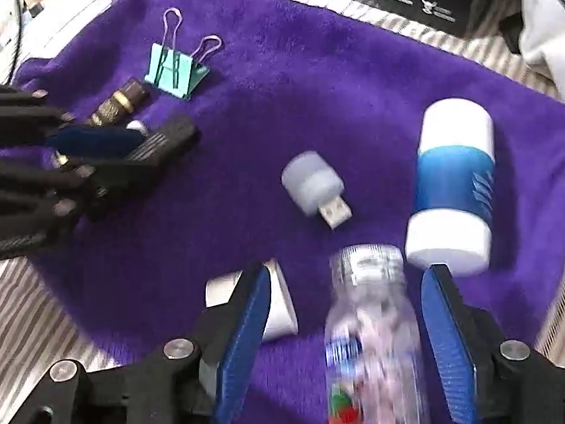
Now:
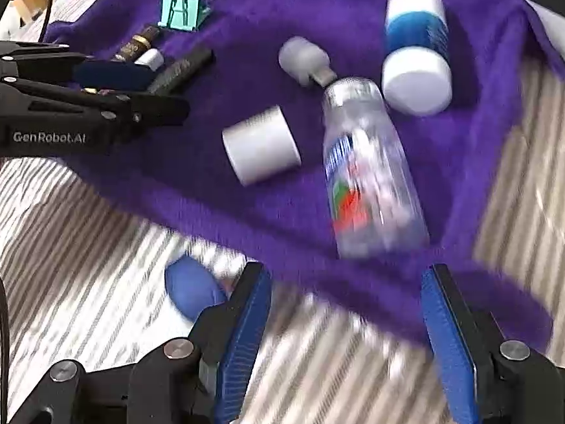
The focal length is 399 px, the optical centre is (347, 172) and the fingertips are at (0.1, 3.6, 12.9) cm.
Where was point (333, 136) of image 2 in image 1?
[339, 320]
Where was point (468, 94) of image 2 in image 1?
[505, 244]
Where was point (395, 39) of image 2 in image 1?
[429, 182]
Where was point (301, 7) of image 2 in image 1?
[316, 84]
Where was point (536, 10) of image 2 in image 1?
out of view
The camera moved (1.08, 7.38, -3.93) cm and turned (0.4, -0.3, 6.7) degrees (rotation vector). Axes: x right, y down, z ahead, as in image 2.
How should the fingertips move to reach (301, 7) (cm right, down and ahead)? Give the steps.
In image 1: (316, 84)
Lens distortion: too large to triangulate
Depth ≈ 27.4 cm
Right of the camera ≈ -3.4 cm
Down from the camera ≈ -12.1 cm
From the fingertips = (right, down, depth) - fingertips = (-3.4, -12.1, 27.4) - (0.1, 3.6, 12.9) = (-3.5, -15.7, 14.5) cm
Would the fingertips close on that exact spot? no
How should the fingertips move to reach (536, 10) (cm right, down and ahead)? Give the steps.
In image 1: out of view, so can't triangulate
Depth ≈ 20.5 cm
Right of the camera ≈ 11.3 cm
Down from the camera ≈ -9.7 cm
From the fingertips = (right, down, depth) - fingertips = (11.3, -9.7, 20.5) - (0.1, 3.6, 12.9) = (11.2, -13.3, 7.6) cm
Would the fingertips close on that exact spot? no
